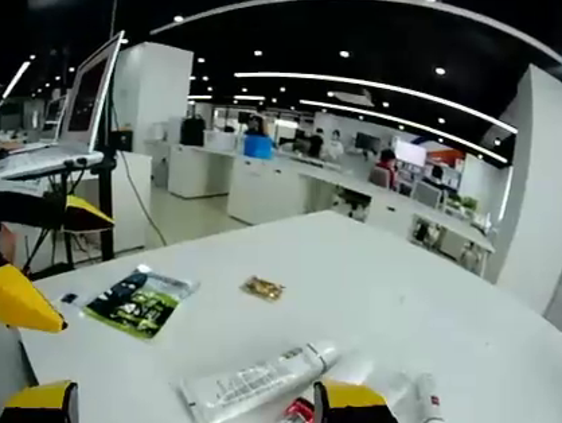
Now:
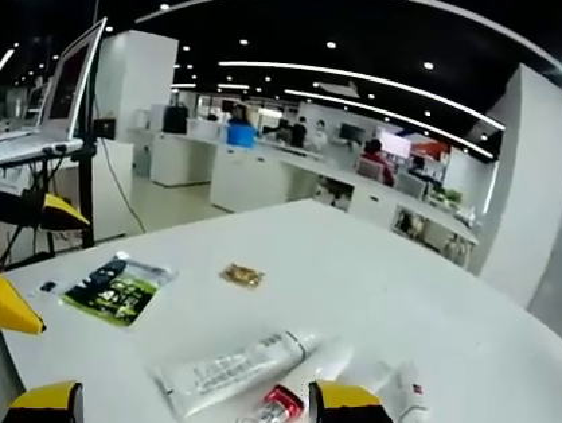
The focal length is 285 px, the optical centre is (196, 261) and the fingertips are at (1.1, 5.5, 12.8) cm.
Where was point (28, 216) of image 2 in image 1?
[50, 217]
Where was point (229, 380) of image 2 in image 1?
[251, 392]
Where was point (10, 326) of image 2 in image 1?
[28, 324]
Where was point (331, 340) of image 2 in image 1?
[351, 352]
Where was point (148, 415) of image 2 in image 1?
out of view
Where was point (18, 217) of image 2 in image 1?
[39, 219]
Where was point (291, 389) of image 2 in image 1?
[310, 401]
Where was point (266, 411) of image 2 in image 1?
out of view
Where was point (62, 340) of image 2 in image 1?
[85, 352]
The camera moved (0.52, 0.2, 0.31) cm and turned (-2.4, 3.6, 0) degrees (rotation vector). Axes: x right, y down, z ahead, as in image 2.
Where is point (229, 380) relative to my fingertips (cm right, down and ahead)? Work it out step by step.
Same point in image 1: (251, 392)
Lens distortion: too large to triangulate
Depth: about 25.9 cm
Right of the camera: about 3.2 cm
Down from the camera: about 11.6 cm
Offset = (right, down, depth) - fingertips = (3.2, 11.6, 25.9) - (1.1, 5.5, 12.8) = (2.1, 6.1, 13.1) cm
Between the fingers? no
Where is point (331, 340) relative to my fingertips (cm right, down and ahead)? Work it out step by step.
Same point in image 1: (351, 352)
Lens distortion: too large to triangulate
Depth: about 30.7 cm
Right of the camera: about 16.3 cm
Down from the camera: about 9.5 cm
Offset = (right, down, depth) - fingertips = (16.3, 9.5, 30.7) - (1.1, 5.5, 12.8) = (15.2, 4.0, 17.9) cm
Between the fingers? no
